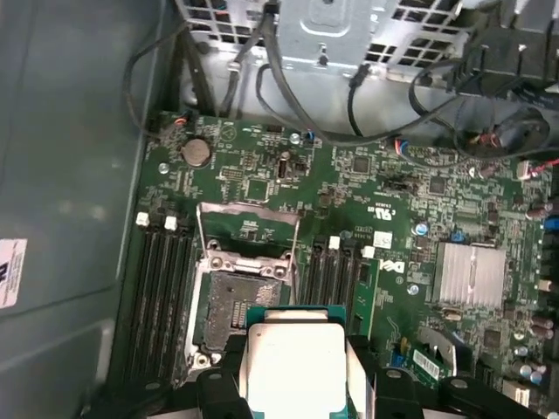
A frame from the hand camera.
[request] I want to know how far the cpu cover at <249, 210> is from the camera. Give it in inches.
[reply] That's 8.0 inches.
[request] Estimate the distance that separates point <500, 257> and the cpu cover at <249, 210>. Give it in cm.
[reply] roughly 18.3 centimeters
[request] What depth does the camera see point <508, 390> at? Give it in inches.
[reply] Around 9.5 inches.
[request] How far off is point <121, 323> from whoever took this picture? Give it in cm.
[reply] That's 25.3 centimeters.
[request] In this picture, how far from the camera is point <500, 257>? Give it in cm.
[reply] I'd say 24.4 centimeters.
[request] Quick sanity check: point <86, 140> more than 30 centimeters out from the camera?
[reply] no
